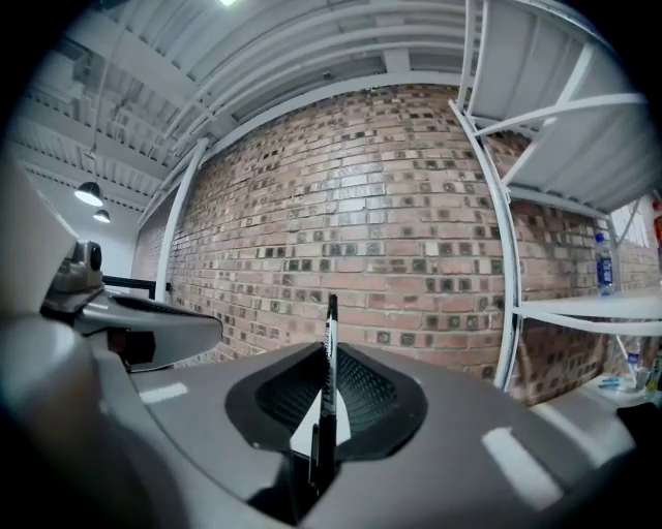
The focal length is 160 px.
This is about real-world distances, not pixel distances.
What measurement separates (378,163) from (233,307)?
38.81 inches

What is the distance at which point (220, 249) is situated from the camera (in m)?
0.837

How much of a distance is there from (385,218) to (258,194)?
71.0cm

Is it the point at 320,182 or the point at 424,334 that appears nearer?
the point at 424,334

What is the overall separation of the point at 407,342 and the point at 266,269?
639 mm

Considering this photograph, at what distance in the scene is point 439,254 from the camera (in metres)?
0.465

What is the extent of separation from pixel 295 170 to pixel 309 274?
56.0 cm

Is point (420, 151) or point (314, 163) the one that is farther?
point (314, 163)

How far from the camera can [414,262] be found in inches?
19.21

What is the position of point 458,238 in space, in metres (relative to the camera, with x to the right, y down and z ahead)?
(0.435, -0.089, 0.449)

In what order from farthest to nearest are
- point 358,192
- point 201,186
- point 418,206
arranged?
point 201,186 > point 358,192 > point 418,206

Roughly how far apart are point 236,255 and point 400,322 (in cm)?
84.2

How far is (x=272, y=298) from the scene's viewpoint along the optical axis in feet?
2.119

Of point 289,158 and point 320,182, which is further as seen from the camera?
point 289,158

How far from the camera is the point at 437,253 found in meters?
0.467

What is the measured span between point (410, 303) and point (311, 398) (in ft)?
1.542

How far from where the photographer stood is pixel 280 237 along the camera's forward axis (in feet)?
2.253

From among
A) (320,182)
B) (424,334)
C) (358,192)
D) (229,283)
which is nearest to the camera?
(424,334)

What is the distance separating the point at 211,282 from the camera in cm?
82.3

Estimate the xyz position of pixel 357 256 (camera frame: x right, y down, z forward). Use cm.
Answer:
(9.0, -2.6, 55.8)

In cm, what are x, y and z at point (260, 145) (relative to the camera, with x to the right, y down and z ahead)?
(-53.4, -87.9, 92.8)

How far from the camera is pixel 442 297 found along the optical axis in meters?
0.439

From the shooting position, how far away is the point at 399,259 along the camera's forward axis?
1.656 feet
